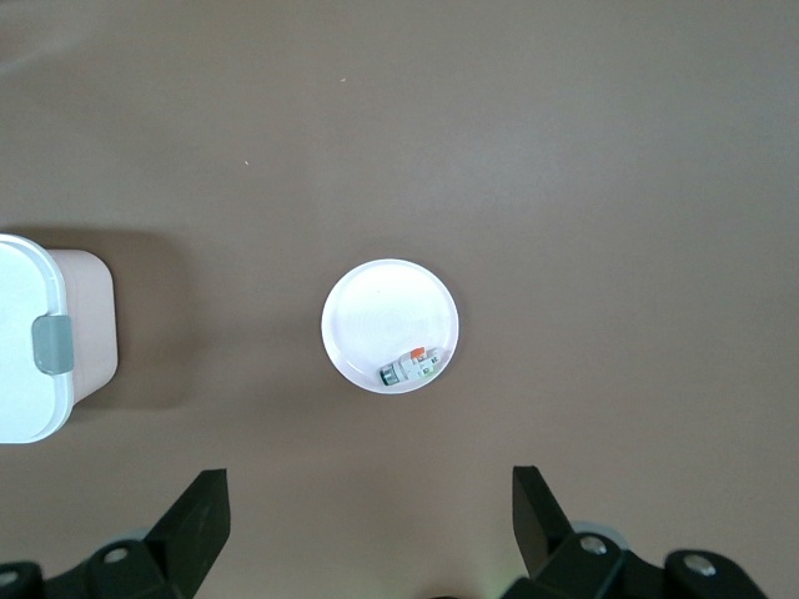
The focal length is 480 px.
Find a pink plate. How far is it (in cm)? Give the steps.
Location: (376, 325)
Opposite edges: (321, 326), (458, 326)
Span in pixels = 458 − 321 = 137 px
Actual span ≈ 18.6 cm
Distance from the camera = focal length × actual span ÷ span in pixels = 480 × 18.6 ÷ 137 = 65.2 cm
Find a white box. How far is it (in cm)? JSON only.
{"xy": [31, 399], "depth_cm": 53.3}
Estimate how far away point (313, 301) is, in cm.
66.8
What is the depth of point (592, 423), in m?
0.68
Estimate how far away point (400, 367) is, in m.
0.65
